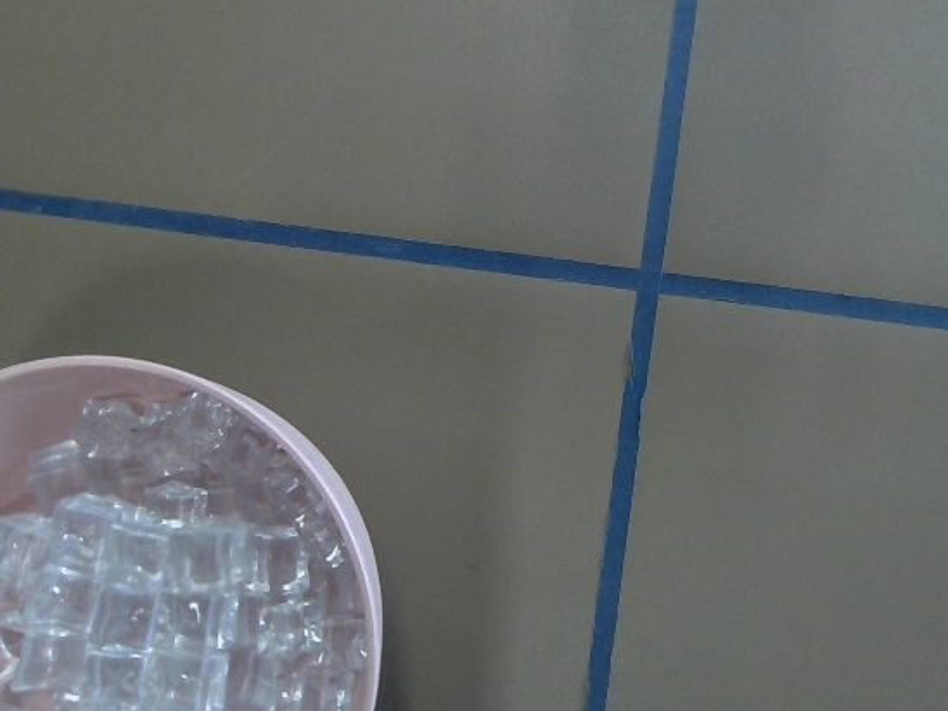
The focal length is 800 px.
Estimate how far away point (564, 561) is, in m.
0.363
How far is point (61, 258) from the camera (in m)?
0.377
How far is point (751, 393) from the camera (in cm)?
36.4
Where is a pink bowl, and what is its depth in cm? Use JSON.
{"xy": [44, 395], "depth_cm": 30.2}
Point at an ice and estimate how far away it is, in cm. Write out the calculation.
Position in the image: (125, 608)
Edge pixels: (119, 651), (127, 586)
Size in the image = sqrt((127 - 119)^2 + (651 - 586)^2) = 65 px
Real size ≈ 2.5 cm
Distance = focal length * real size / size in the image = 800 * 2.5 / 65 = 30.8 cm
